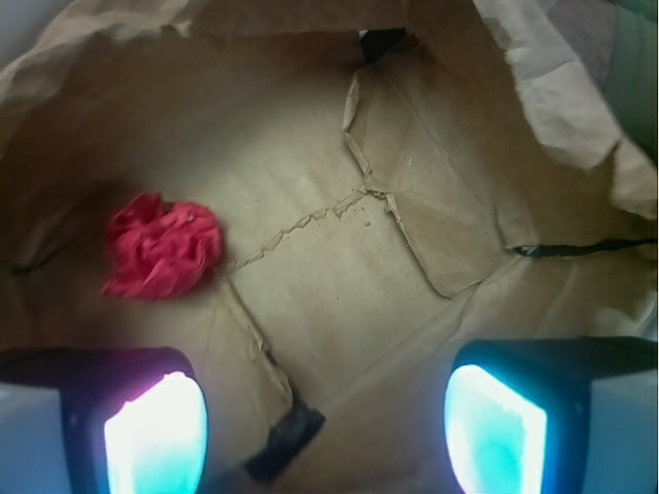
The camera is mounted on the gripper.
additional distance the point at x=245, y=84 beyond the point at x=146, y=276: 4.3 cm
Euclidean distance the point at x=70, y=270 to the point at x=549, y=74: 24.4 cm
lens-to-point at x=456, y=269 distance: 19.8 cm
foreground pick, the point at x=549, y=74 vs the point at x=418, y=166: The point at x=549, y=74
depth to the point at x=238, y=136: 19.9 cm
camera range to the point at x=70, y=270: 18.5 cm
